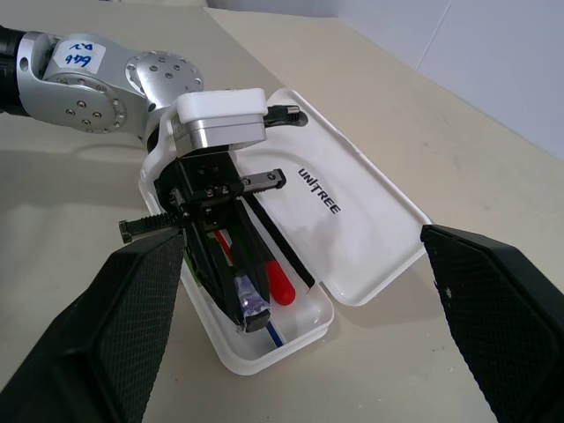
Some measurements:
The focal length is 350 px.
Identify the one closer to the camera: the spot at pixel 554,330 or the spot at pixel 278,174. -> I'd say the spot at pixel 554,330.
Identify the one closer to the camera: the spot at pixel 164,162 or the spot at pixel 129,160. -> I'd say the spot at pixel 164,162.
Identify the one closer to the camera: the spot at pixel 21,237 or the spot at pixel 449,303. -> I'd say the spot at pixel 449,303.
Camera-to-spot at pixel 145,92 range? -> Close to 0.231 m.
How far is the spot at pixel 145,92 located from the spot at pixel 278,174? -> Straight line: 0.105 m.
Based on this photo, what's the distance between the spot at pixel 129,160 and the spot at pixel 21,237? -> The distance is about 0.115 m.
